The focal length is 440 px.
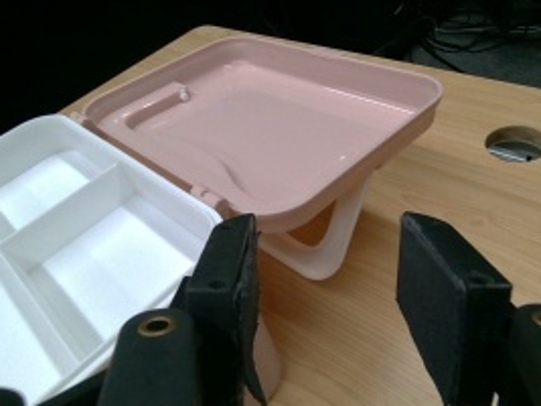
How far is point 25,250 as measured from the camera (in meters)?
0.24

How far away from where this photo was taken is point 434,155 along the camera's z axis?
380 millimetres

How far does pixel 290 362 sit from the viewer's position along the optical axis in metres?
0.28

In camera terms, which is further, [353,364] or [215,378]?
[353,364]

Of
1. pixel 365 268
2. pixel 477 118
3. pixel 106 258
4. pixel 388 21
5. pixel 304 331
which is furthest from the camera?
pixel 388 21

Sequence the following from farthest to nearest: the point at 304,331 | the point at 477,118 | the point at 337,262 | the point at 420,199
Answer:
the point at 477,118 > the point at 420,199 > the point at 304,331 > the point at 337,262

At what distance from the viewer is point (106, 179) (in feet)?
0.83

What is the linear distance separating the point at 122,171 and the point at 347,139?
0.14m

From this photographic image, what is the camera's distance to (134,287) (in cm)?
21.4

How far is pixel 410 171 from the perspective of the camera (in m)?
0.37

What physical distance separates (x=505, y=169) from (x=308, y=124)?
172mm

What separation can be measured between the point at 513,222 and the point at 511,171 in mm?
56

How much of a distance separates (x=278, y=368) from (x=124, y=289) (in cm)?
10.4

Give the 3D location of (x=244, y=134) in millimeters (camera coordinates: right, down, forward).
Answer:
(-18, -47, 309)

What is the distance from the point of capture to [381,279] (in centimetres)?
30.3

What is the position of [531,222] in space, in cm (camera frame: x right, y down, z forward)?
(18.8, 1.4, 30.5)

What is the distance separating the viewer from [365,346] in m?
0.27

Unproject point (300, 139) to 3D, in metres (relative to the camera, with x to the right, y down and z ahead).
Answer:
(0.021, -0.042, 0.293)

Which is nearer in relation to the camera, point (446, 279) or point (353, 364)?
point (446, 279)

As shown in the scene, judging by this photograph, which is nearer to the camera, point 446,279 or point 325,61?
point 446,279

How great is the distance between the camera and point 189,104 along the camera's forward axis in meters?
0.36

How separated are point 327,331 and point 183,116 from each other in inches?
7.64

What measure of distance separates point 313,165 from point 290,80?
11.5cm
